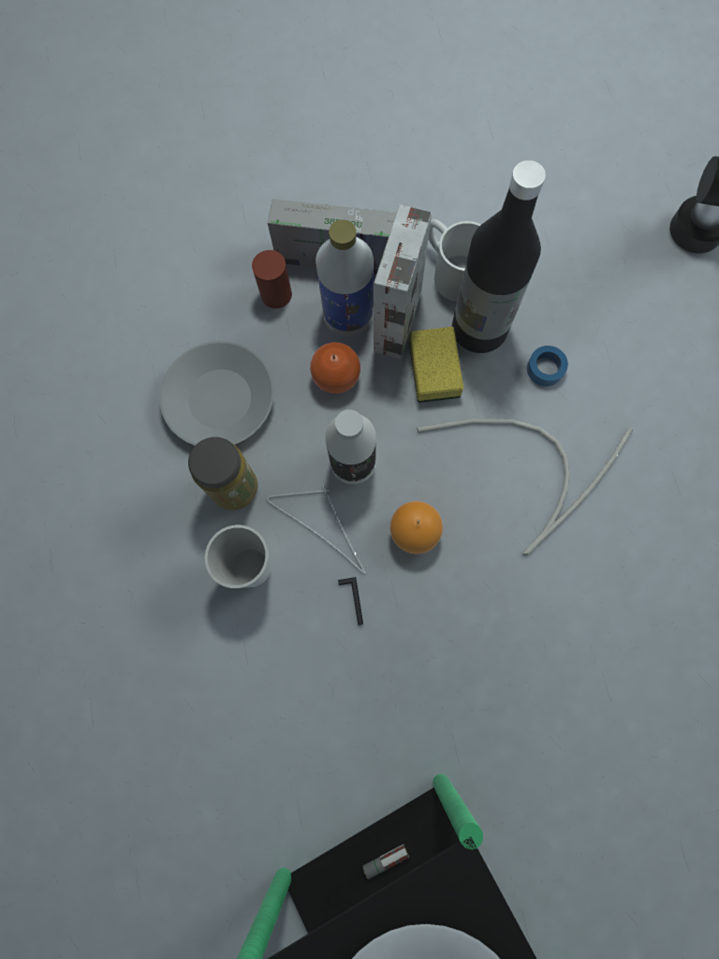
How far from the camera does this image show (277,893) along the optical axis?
679 mm

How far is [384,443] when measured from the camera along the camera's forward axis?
2.903ft

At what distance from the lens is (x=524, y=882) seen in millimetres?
752

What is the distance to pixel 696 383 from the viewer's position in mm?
898

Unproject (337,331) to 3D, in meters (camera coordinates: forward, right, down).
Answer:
(0.919, -0.030, -0.198)

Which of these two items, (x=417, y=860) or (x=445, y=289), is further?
(x=445, y=289)

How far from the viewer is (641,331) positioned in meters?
0.919

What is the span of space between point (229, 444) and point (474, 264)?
1.094ft

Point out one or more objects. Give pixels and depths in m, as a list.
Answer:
- cup (238, 557): 0.846 m
- battery (386, 862): 0.742 m

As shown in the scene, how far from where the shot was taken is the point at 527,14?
1059mm

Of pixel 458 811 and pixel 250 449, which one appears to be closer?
pixel 458 811

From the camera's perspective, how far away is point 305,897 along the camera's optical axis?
0.748 metres

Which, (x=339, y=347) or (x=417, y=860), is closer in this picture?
(x=417, y=860)

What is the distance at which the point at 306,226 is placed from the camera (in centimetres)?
86.6

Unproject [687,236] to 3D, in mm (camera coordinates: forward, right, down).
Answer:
(922, 442, -327)

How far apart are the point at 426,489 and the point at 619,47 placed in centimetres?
75.6

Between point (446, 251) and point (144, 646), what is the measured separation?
64.0cm

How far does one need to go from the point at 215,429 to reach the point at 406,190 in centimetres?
44.2
